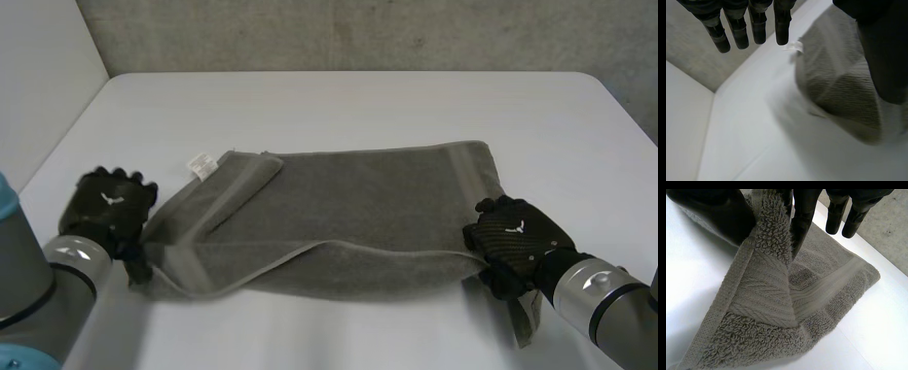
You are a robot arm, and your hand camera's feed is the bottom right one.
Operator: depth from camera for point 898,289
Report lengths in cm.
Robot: 41.1 centimetres
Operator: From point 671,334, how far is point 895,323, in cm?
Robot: 34.0 centimetres
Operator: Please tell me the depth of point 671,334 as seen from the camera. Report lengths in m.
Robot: 0.113 metres
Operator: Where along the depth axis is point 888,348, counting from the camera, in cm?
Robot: 22.0 centimetres
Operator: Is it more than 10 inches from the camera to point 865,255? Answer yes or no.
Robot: Yes
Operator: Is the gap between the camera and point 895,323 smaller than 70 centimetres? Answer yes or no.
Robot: Yes
